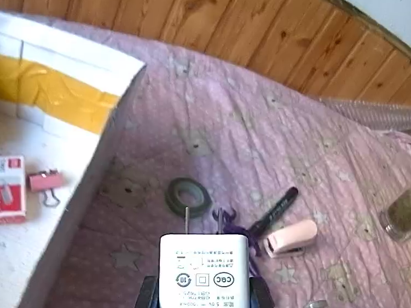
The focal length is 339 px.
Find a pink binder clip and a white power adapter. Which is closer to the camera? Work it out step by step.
Pink binder clip: pixel (45, 182), depth ≈ 29.7 cm
White power adapter: pixel (204, 291), depth ≈ 10.5 cm
Comparison: 10.5 < 29.7
Closer to the camera: white power adapter
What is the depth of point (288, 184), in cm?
45.9
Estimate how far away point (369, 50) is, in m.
0.60
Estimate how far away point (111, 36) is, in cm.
52.4
